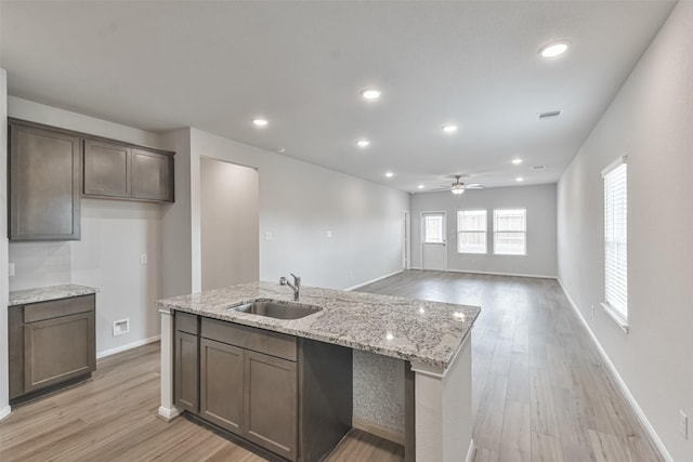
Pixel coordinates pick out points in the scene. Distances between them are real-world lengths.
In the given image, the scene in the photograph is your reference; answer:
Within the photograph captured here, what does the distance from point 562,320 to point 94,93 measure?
6.54 m

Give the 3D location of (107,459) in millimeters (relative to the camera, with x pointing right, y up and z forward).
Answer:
(-1509, -1444, 2023)

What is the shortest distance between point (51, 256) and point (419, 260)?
9.34 meters

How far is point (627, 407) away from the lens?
257 centimetres

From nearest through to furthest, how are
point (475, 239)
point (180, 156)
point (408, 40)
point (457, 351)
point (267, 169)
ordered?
point (457, 351)
point (408, 40)
point (180, 156)
point (267, 169)
point (475, 239)

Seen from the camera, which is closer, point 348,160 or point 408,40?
point 408,40

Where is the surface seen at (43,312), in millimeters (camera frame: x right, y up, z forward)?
(-2577, -692, 2727)

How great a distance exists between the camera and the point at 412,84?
2.69 meters

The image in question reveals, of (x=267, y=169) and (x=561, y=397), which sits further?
(x=267, y=169)

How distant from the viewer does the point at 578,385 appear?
9.69 ft

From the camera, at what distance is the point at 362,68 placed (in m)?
2.42

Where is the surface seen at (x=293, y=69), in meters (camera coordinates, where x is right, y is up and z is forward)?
(-0.40, 1.24, 2.45)

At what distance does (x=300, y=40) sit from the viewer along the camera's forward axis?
2066 millimetres

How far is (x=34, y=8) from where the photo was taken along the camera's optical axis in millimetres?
1776

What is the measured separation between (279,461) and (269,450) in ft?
0.31

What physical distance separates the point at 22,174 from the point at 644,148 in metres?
4.96

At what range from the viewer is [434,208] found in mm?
10477

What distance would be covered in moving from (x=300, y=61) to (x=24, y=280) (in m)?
3.27

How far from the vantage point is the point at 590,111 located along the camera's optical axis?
3334 millimetres

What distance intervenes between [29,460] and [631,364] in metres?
4.37

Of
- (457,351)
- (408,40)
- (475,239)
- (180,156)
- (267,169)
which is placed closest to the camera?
(457,351)

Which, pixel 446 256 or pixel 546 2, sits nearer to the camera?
pixel 546 2

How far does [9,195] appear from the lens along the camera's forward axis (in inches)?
105
